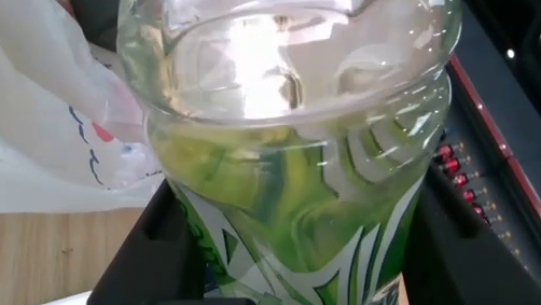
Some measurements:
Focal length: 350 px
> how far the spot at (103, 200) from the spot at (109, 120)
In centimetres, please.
Measured point to point, the spot at (103, 200) and the spot at (109, 120) are 7.7 centimetres apart.
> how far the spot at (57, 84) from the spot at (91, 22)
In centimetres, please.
Measured point to point, the spot at (57, 84) and the spot at (91, 22) are 8.2 centimetres apart.
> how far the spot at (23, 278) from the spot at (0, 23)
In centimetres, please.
Measured point to point, the spot at (23, 278) and the spot at (0, 23) are 11.5 centimetres apart.
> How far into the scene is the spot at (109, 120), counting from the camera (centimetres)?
The camera sees the spot at (109, 120) at a depth of 20.6 centimetres.
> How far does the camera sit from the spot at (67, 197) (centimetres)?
From the lens, the spot at (67, 197) is about 12.9 centimetres away.
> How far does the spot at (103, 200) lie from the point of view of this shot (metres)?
The estimated depth of the spot at (103, 200) from the camera is 0.145 metres.
